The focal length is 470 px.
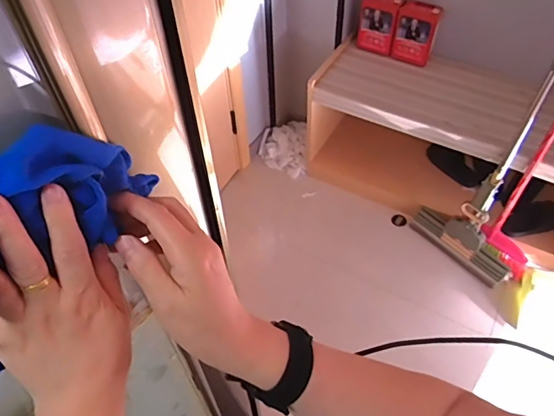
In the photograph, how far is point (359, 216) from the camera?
5.914 ft

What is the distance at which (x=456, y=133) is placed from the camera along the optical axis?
4.781ft

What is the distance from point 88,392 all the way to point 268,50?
166.5 centimetres

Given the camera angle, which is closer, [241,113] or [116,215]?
[116,215]

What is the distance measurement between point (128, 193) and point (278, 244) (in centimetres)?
141.4

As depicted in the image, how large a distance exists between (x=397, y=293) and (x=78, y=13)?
1.383 metres

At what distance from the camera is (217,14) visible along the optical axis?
1.502 meters

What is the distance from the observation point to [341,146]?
5.813 feet

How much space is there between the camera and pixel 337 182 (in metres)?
1.924

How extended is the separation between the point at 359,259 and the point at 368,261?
34 millimetres

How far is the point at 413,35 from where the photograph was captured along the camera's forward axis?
5.239 ft

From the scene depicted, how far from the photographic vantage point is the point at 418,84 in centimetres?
158.3

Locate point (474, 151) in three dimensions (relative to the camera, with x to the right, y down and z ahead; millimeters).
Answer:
(616, -178, 1440)

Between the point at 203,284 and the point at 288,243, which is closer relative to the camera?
the point at 203,284

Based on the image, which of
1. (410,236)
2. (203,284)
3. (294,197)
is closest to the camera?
(203,284)

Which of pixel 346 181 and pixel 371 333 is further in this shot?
pixel 346 181

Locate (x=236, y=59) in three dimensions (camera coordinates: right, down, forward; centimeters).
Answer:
(-14.2, -52.9, 167.6)

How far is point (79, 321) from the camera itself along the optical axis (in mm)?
307

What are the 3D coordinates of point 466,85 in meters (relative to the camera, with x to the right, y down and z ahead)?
(0.632, -0.407, 1.540)

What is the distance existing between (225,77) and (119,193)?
143.7 cm

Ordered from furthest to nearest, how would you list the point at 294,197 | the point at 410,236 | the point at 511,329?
the point at 294,197 > the point at 410,236 > the point at 511,329

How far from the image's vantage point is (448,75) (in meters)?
1.594

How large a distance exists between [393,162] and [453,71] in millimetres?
370
